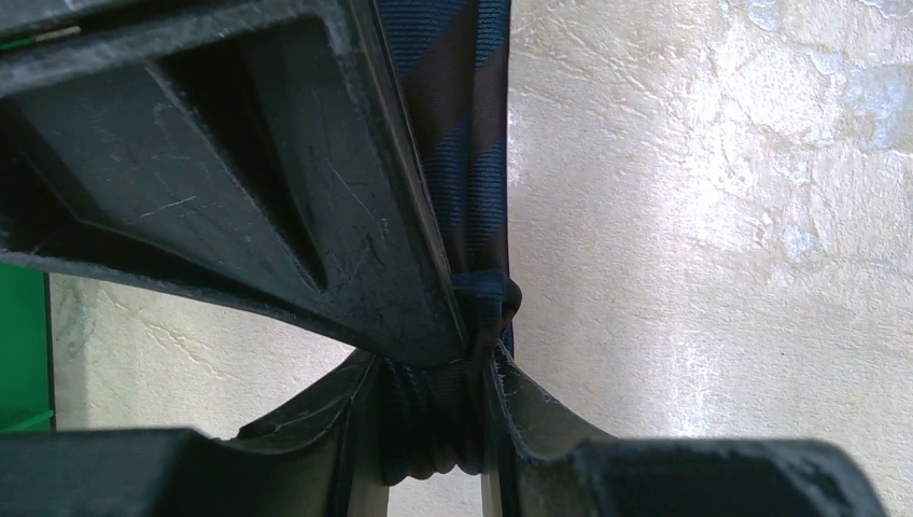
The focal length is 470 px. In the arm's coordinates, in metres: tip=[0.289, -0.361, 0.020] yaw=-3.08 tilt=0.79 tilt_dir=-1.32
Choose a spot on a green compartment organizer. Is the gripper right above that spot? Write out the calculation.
Green compartment organizer: at (27, 395)
Spot straight below the gripper: (439, 336)
Gap right in the image ≈ -0.159 m
Gap up in the image ≈ -0.030 m
Image right, in the arm's axes = (cos(yaw), sin(yaw)) = (cos(-3.08), sin(-3.08)) = (-0.998, -0.062)
Image up, in the arm's axes = (-sin(yaw), cos(yaw)) = (0.062, -0.998)
Move = gap right · image right + gap up · image up = -0.159 · (-0.998, -0.062) + (-0.030) · (0.062, -0.998) = (0.157, 0.040) m
New position = tip + move = (0.289, -0.361) + (0.157, 0.040) = (0.446, -0.321) m
Distance to move = √(0.157² + 0.040²) = 0.162 m
Lined up (within 0.02 m)? 0.162 ≥ 0.02, so no
